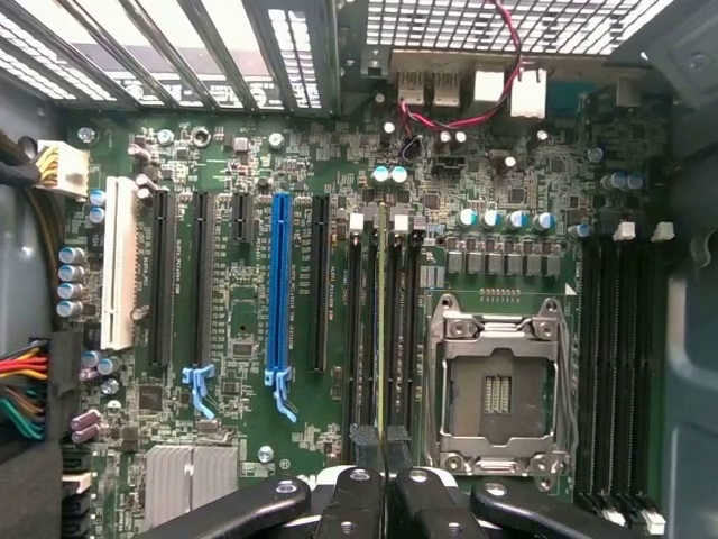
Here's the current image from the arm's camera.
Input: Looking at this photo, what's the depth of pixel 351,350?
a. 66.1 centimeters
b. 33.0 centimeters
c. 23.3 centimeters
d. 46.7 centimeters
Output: c. 23.3 centimeters
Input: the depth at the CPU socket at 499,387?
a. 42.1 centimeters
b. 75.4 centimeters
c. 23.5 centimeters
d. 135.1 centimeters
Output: c. 23.5 centimeters
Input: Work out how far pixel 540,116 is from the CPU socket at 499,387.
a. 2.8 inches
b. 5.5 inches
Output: b. 5.5 inches
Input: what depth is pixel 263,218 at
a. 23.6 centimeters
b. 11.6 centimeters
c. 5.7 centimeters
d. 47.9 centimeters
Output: a. 23.6 centimeters
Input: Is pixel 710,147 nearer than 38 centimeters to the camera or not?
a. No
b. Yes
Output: b. Yes
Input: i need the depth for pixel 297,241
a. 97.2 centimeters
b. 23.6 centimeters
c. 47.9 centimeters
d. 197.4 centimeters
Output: b. 23.6 centimeters
